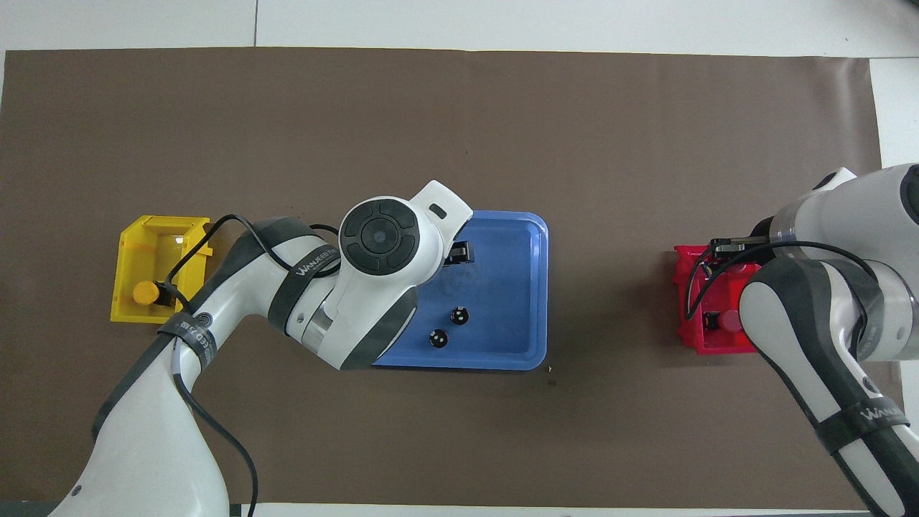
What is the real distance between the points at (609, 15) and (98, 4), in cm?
95.6
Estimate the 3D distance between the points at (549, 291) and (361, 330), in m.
0.460
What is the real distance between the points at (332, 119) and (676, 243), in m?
0.648
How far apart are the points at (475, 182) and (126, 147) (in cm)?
63.0
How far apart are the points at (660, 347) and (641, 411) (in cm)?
11.2
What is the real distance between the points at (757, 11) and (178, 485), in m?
1.129
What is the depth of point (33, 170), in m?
0.881
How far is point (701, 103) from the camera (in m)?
0.885
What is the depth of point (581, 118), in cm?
88.6
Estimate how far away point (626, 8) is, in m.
0.915
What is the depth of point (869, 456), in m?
0.368
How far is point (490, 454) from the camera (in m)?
0.818
